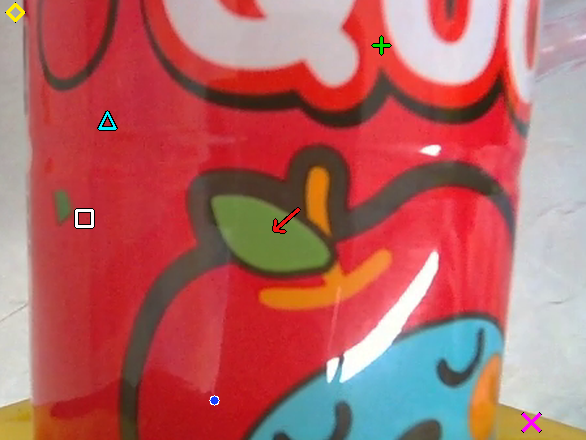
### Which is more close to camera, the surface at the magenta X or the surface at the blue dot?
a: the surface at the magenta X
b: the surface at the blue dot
b

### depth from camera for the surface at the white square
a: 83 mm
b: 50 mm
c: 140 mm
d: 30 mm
b

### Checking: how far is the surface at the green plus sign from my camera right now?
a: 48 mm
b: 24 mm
a

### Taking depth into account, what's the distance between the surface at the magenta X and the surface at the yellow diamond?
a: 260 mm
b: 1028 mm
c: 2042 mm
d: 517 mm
a

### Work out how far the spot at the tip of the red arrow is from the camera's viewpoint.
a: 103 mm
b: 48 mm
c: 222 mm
b

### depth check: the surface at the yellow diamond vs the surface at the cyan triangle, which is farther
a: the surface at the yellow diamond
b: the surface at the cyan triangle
a

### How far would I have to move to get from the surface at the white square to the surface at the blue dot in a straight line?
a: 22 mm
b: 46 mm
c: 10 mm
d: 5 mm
a

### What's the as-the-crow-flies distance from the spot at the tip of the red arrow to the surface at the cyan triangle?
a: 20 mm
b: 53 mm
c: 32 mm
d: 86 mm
a

